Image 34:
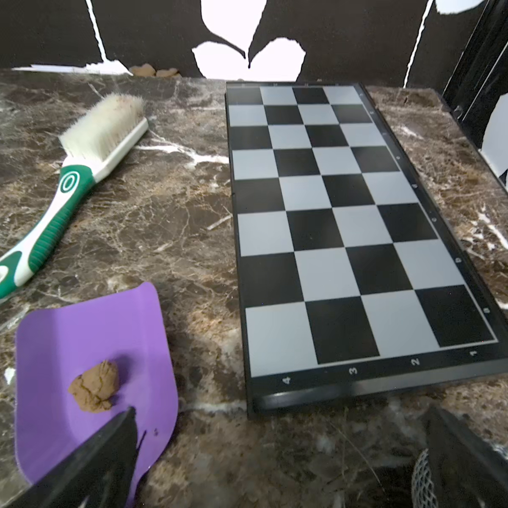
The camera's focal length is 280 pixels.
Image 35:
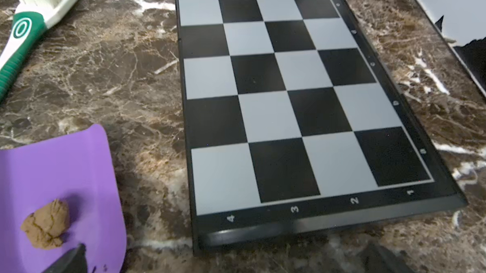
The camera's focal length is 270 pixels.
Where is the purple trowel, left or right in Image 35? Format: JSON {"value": "left"}
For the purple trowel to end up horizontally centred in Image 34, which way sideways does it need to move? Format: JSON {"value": "right"}
